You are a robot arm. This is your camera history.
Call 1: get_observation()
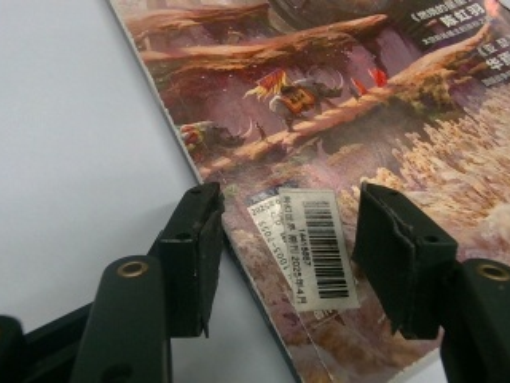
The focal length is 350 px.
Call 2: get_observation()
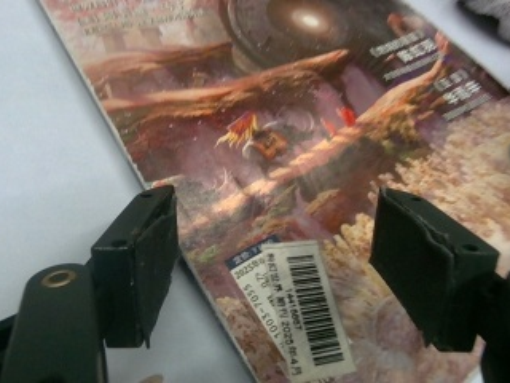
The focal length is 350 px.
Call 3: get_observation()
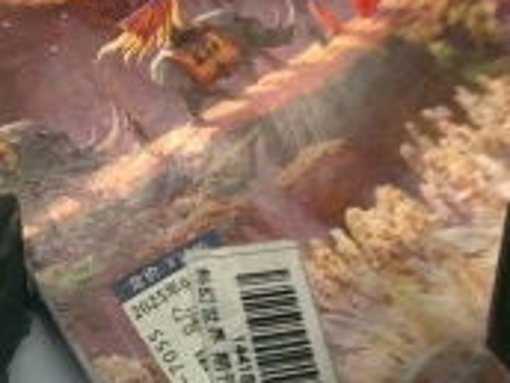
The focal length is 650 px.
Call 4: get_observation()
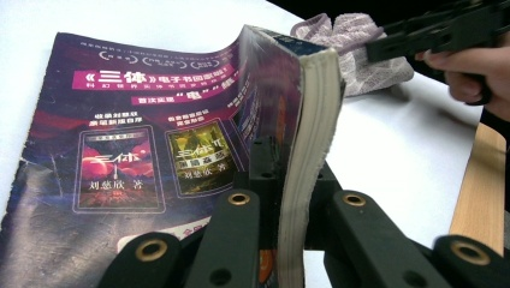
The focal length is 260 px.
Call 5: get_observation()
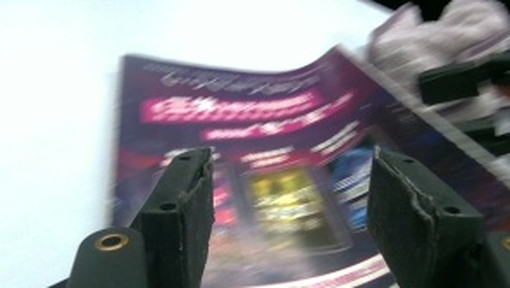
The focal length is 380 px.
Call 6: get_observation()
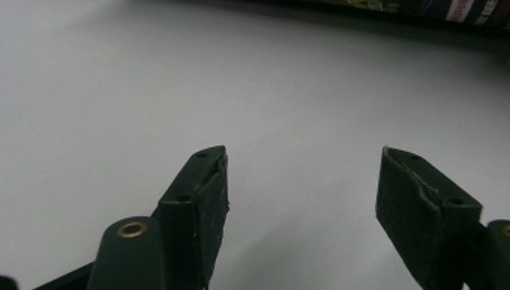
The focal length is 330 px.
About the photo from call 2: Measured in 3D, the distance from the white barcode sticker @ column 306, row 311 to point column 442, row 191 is 8.0 cm.
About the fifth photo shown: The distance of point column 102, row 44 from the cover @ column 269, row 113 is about 17.0 cm.
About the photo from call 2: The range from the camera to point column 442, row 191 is 14.1 cm.
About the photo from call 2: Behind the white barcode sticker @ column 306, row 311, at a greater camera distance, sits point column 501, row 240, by 3.1 cm.
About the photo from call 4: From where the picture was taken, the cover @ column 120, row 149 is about 15.6 cm away.
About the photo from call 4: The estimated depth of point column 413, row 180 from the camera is 21.1 cm.
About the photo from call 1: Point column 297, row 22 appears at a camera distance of 16.2 cm.
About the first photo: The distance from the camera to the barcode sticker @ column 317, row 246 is 10.1 cm.
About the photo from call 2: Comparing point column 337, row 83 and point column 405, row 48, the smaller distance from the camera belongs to point column 337, row 83.
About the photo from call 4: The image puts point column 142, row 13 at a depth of 34.3 cm.
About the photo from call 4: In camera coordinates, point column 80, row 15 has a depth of 29.8 cm.
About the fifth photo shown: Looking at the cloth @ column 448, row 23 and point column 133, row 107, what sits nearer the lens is point column 133, row 107.
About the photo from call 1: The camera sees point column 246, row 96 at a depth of 13.8 cm.
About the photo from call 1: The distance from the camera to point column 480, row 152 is 13.8 cm.
